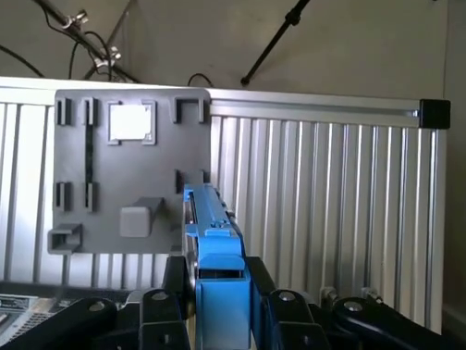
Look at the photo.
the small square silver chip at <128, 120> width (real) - 2 in
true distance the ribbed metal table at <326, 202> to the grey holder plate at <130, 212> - 11 in
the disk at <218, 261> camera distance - 5 in
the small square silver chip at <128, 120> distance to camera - 19 in
